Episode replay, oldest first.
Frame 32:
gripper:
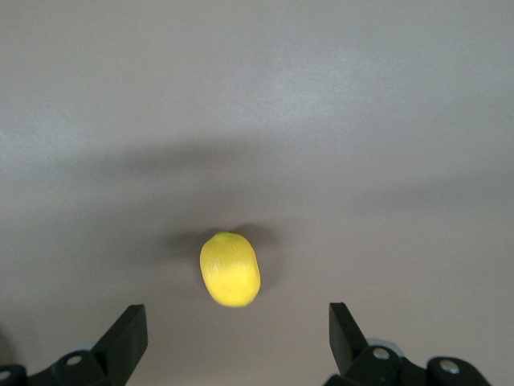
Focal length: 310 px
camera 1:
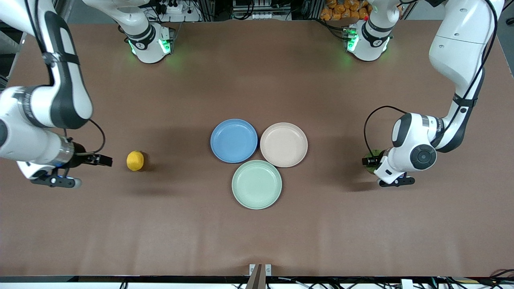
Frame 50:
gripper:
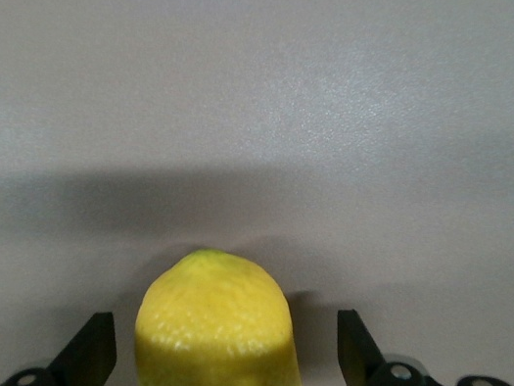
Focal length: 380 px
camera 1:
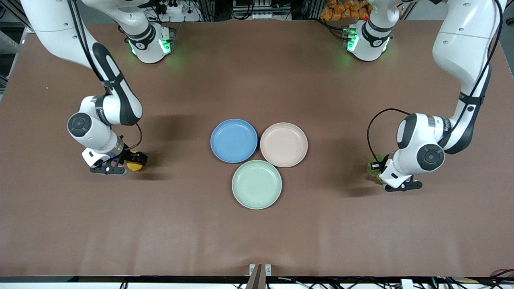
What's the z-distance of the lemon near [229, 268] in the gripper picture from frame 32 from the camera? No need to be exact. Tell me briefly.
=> Maybe 31 cm.
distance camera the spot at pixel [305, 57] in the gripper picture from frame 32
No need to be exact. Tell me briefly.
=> 31 cm, roughly.
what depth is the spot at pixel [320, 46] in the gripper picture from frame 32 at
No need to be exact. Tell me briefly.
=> Looks like 31 cm.
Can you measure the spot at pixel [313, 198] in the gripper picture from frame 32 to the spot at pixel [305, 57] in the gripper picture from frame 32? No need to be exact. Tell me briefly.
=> 15 cm or so.
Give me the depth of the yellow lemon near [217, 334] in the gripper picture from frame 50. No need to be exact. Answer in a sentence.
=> It's about 13 cm away.
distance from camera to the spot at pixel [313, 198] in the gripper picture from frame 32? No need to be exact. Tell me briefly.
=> Roughly 35 cm.
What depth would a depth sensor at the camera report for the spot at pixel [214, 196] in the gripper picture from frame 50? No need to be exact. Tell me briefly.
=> Close to 17 cm.
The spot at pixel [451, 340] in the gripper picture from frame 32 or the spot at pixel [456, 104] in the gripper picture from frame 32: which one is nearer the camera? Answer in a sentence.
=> That's the spot at pixel [456, 104] in the gripper picture from frame 32.
